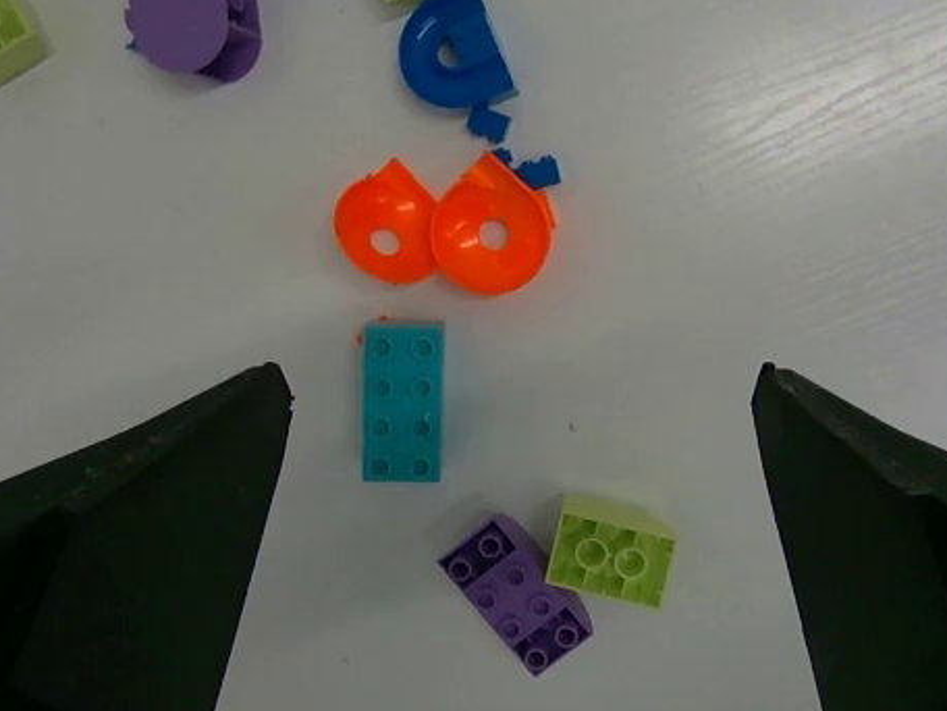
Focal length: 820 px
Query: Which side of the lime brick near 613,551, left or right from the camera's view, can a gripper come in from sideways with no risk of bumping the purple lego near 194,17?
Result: Right
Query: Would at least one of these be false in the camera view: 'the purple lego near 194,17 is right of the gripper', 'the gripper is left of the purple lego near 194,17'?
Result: Yes
